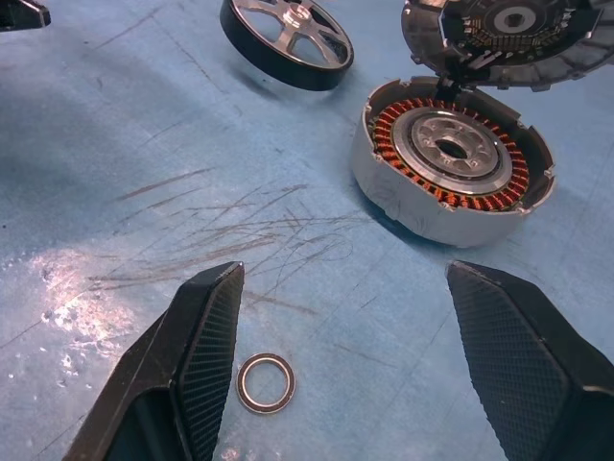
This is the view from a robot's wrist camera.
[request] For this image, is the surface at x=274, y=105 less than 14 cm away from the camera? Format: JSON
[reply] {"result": false}
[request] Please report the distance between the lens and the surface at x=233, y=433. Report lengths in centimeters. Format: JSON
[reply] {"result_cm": 12.4}
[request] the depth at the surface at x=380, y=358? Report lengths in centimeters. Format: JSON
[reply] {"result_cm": 14.7}
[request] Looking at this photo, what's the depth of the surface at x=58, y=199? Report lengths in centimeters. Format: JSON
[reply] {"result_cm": 15.9}
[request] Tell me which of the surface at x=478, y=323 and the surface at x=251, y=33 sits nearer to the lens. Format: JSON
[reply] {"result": "surface at x=478, y=323"}
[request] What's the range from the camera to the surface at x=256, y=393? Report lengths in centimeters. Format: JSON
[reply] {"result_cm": 13.1}
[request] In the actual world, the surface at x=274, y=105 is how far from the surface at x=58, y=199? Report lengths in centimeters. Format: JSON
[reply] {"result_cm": 12.3}
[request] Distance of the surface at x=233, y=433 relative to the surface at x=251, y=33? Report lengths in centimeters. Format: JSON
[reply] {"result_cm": 19.4}
